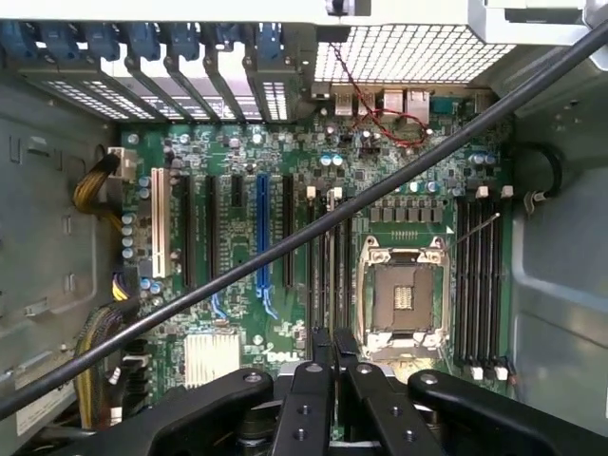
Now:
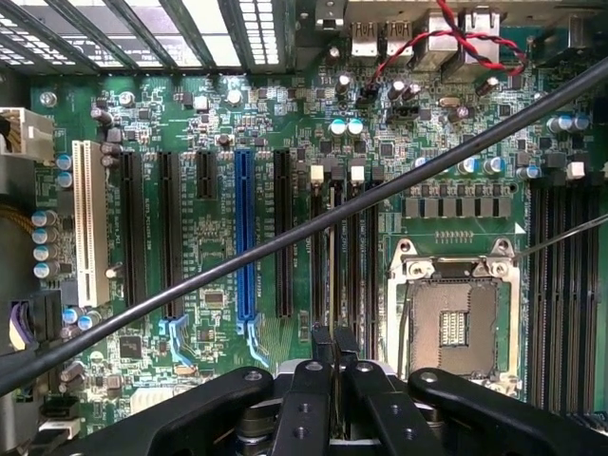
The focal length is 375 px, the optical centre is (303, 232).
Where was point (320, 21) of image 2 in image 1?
[314, 95]
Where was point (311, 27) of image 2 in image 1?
[308, 97]
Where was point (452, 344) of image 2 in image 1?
[402, 308]
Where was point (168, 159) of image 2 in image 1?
[213, 180]
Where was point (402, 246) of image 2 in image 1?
[369, 241]
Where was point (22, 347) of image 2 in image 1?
[121, 299]
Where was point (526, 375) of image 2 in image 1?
[454, 330]
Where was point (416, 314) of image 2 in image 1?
[377, 287]
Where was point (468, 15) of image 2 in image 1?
[409, 92]
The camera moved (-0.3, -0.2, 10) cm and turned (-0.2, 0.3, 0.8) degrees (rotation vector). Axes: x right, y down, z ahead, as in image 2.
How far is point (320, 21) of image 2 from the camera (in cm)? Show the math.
Same point in image 1: (314, 95)
Lens distortion: small
Corrected for the turn = (314, 95) rotated by (0.2, -0.3, -0.8) degrees = (310, 93)
Parallax in y = 93 - 21 = 72 px
Pixels from centre = 93 - 232 = -139 px
Depth = (focal length * move down - pixels from centre * move ahead) / parallax = (375 * (-0.2) - (-139) * 10) / 72 = (-75 - (-1390)) / 72 = 1315 / 72 = 18.3 cm
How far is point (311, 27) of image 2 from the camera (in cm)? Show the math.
Same point in image 1: (308, 97)
Lens distortion: small
Corrected for the turn = (308, 97) rotated by (0.2, -0.3, -0.8) degrees = (304, 95)
Parallax in y = 95 - 27 = 68 px
Pixels from centre = 95 - 232 = -137 px
Depth = (focal length * move down - pixels from centre * move ahead) / parallax = (375 * (-0.2) - (-137) * 10) / 68 = (-75 - (-1370)) / 68 = 1295 / 68 = 19.0 cm
